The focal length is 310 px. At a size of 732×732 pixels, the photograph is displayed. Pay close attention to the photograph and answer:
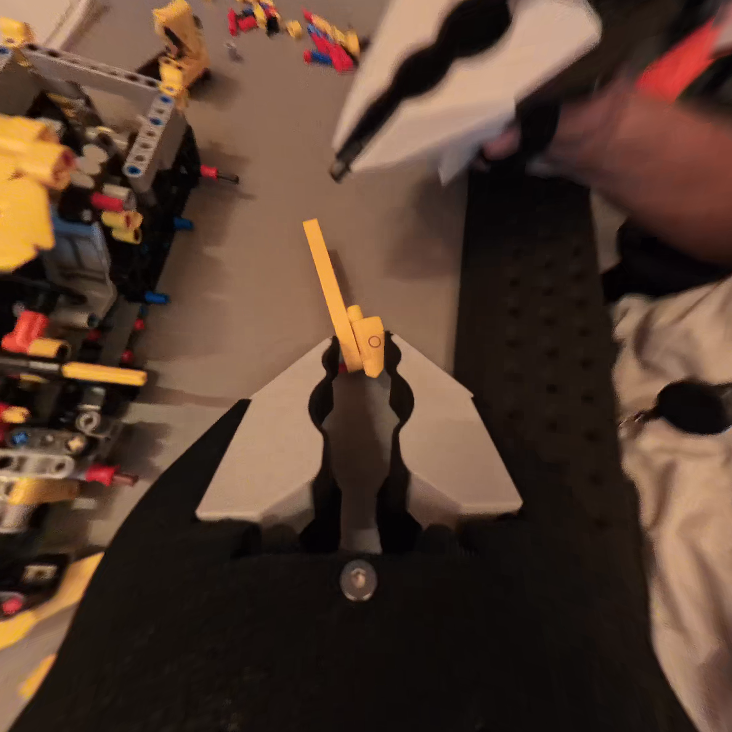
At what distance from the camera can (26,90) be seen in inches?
5.65

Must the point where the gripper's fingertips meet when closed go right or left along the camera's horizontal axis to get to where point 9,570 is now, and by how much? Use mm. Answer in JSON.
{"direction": "left", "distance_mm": 116}

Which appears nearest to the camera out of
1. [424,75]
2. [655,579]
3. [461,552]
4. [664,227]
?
[461,552]

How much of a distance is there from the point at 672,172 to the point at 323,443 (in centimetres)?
30.8

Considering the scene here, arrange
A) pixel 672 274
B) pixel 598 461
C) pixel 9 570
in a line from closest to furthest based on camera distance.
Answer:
pixel 9 570 → pixel 598 461 → pixel 672 274

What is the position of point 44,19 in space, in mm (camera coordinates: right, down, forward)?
(-204, -220, 195)

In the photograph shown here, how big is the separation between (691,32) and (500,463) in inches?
102.64

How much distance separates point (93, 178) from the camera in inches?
5.21

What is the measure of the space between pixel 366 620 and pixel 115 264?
0.162m

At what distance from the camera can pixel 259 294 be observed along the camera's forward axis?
17.1 centimetres

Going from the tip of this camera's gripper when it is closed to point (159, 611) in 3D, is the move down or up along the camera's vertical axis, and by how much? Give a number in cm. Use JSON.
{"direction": "down", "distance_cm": 5.1}

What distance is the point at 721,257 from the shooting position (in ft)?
0.859

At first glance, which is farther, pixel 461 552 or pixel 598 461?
pixel 598 461

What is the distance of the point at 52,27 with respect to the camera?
194 mm

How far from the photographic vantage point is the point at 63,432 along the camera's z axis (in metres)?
0.107

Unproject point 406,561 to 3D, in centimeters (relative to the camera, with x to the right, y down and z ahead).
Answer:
(0.7, 3.3, 5.2)

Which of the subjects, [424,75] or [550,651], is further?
[424,75]

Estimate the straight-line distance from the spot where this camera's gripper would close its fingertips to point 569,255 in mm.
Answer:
164

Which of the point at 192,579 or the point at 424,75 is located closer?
the point at 192,579

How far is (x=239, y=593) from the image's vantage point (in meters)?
0.048

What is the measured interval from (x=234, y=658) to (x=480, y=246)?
22.0 cm

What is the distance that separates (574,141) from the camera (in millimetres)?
173

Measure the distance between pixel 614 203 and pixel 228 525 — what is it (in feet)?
1.113

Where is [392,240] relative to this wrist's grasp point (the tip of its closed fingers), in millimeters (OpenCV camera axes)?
(18, -70, 53)

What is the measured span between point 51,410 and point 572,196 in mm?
337

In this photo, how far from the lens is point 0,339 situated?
0.370 feet

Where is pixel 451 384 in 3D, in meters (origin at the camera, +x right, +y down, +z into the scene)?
(0.028, 0.006, 0.100)
